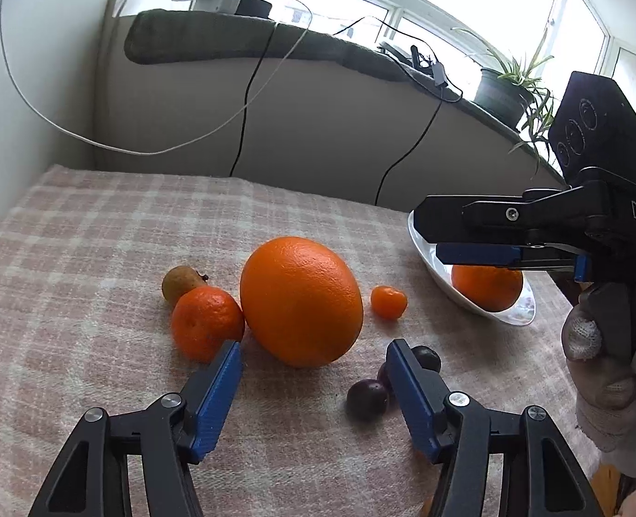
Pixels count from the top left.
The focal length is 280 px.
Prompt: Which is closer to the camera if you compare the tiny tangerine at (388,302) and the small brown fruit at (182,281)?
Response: The small brown fruit.

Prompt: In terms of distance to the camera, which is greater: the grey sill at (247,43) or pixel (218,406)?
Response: The grey sill at (247,43).

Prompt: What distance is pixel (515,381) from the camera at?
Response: Roughly 19.2 cm.

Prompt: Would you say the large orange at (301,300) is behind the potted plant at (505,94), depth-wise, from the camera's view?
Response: No.

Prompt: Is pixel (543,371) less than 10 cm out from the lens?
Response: No.

